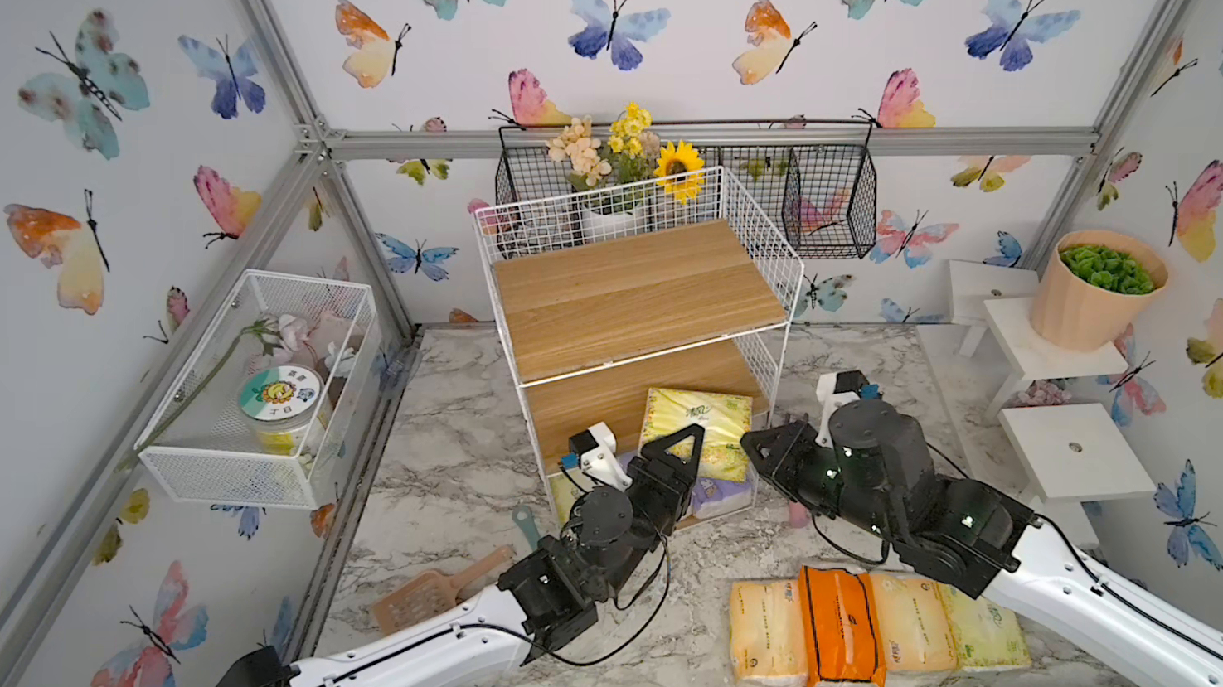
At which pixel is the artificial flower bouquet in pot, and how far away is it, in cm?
(615, 167), 86.6 cm
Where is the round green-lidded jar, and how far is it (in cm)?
(279, 401), 66.1 cm
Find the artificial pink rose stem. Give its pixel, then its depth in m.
(325, 340), 0.800 m
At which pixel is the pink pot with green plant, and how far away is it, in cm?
(1093, 288), 79.1 cm
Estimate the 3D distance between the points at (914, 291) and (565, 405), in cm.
72.0
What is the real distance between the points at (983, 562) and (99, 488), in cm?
75.0
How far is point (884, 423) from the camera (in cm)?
50.5
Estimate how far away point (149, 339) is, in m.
0.688
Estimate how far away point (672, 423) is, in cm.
71.1
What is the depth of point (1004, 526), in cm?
48.7
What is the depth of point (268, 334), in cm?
77.3
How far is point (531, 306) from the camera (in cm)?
67.8
